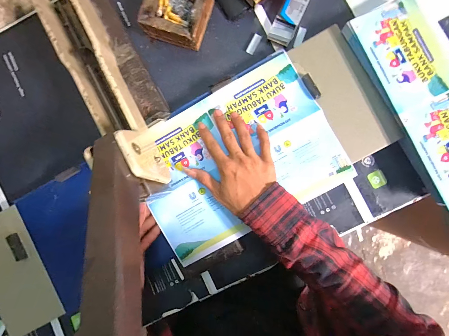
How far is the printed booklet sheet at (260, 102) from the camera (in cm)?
35.2
